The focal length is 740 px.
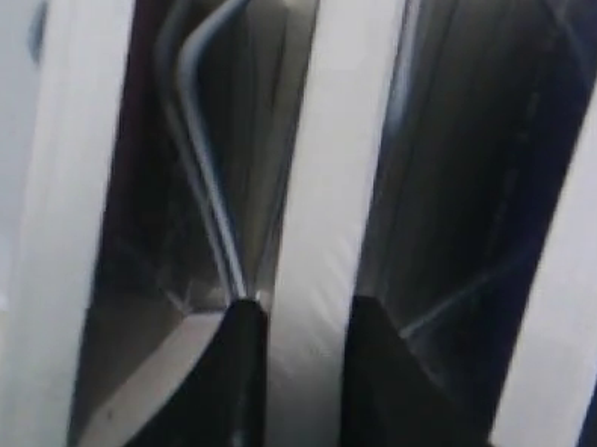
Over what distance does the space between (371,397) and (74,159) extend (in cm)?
4.9

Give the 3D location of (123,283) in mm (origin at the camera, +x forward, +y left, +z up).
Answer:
(121, 28, -9)

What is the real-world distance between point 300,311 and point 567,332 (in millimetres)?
34

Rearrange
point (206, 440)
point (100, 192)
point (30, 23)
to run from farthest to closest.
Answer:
point (30, 23) > point (100, 192) > point (206, 440)

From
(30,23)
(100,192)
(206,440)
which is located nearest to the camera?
(206,440)

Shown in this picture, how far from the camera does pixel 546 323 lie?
0.096 m

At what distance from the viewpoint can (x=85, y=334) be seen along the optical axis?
10.4cm

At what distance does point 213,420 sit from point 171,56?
0.062m

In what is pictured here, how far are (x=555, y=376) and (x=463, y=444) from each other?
24 millimetres

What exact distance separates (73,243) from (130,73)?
2.4 centimetres

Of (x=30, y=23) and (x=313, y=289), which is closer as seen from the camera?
(x=313, y=289)

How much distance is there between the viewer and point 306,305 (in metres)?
0.099

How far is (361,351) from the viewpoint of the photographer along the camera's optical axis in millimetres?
99

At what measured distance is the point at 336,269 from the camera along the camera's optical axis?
99mm

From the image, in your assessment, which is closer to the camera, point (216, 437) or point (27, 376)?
point (216, 437)

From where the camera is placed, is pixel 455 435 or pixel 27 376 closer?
pixel 455 435

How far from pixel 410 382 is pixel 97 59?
5.6 centimetres

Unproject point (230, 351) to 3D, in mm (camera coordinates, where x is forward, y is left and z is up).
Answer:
(99, 9, -16)

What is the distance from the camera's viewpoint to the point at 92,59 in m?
0.095

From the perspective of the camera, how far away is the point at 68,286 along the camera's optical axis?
10.2cm

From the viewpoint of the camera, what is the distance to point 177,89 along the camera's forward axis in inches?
4.99

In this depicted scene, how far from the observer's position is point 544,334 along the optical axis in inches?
3.80

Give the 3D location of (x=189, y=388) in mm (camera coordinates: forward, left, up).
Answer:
(91, 13, -19)
